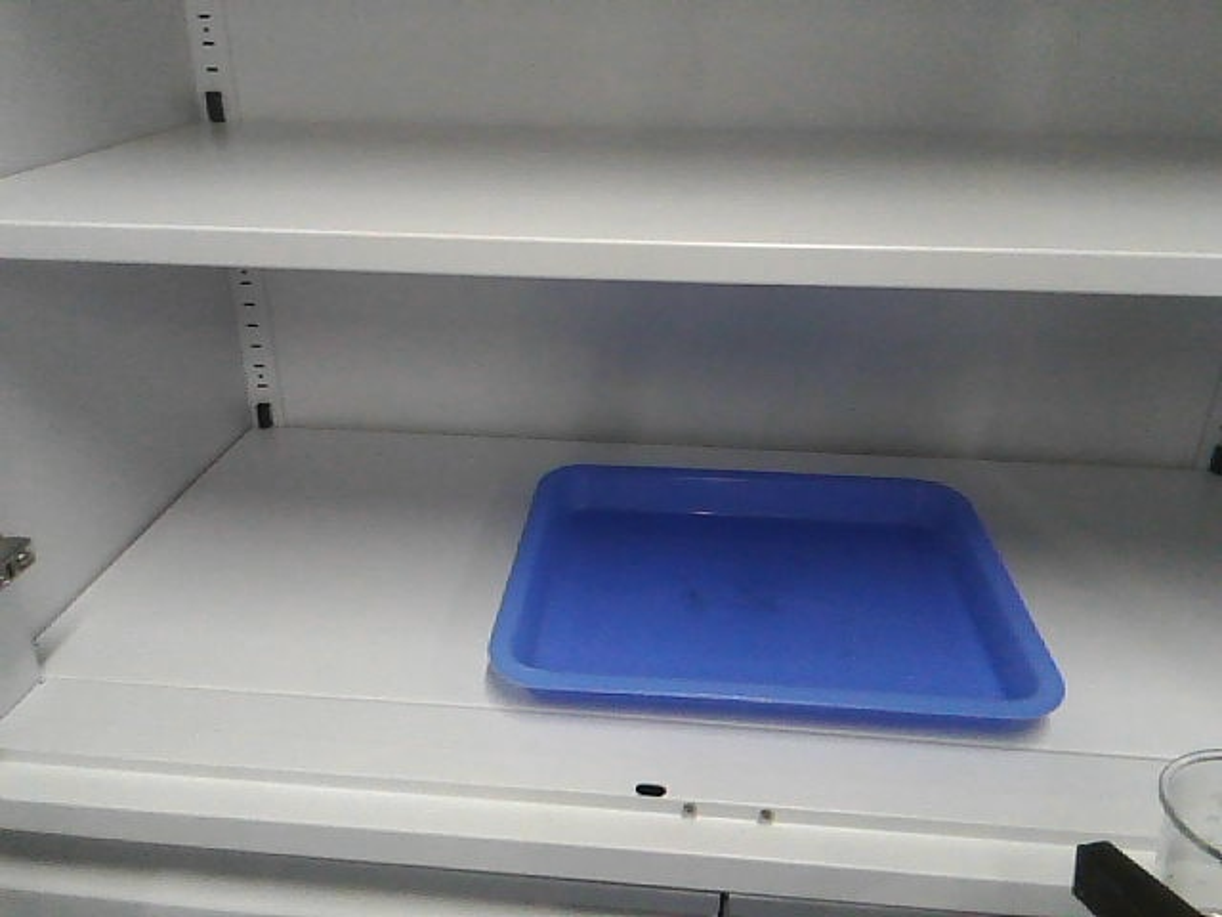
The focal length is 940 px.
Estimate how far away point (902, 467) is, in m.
0.836
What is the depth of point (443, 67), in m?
0.767
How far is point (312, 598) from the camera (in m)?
0.656
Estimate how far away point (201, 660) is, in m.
0.599
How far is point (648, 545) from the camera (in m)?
0.712
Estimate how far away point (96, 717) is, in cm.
54.7
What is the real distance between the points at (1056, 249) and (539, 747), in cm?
36.8
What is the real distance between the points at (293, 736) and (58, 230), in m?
0.296
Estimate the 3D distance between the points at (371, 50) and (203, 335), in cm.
27.5
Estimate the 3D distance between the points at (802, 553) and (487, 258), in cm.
36.1
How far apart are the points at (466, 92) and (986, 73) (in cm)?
41.2
